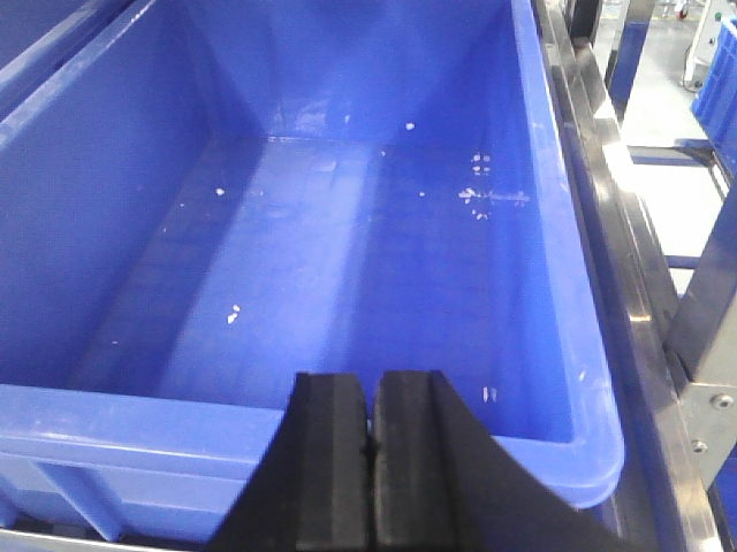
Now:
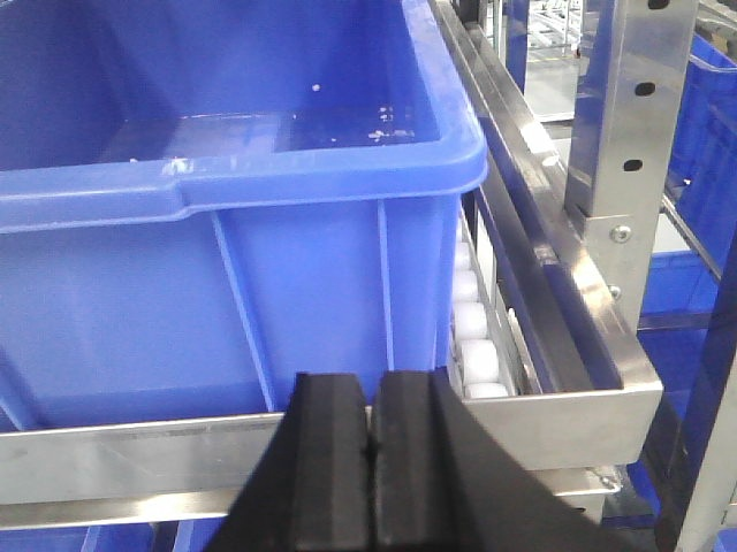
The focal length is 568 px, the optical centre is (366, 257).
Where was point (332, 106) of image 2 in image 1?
[424, 145]
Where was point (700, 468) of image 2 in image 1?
out of view
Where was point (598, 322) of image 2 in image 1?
[684, 520]
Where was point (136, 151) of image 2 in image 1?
[222, 178]
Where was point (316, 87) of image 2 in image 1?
[410, 126]
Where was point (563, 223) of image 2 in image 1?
[661, 371]
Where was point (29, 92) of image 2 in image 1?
[128, 136]
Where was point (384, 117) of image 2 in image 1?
[477, 170]
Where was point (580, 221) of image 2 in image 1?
[681, 380]
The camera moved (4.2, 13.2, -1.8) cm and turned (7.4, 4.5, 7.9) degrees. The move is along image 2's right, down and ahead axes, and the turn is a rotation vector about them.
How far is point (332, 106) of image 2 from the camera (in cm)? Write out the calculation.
Match in image 1: (424, 145)
Lens distortion: small
Without the rotation = (424, 145) rotated by (-7.4, -4.5, -7.9) degrees = (368, 216)
Shift in y = 216 - 106 = 110 px
Pixels from centre = 216 - 257 = -41 px
Depth = (focal length * move down - pixels from centre * move ahead) / shift = (568 * 13.2 - (-41) * (-1.8)) / 110 = (7497.6 - 73.8) / 110 = 7423.8 / 110 = 67.5 cm
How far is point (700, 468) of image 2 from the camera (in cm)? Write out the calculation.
Match in image 1: out of view, so can't triangulate
Depth ~ 47.1 cm
